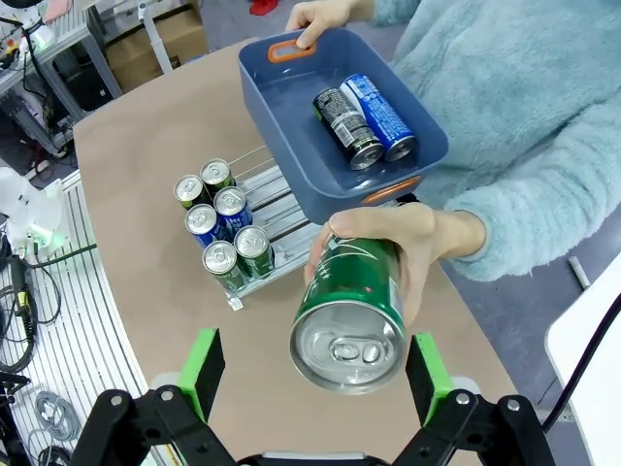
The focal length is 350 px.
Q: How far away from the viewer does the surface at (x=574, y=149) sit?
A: Depth: 34.8 cm.
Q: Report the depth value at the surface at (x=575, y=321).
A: Depth: 60.8 cm.
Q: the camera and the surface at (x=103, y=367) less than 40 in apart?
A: Yep
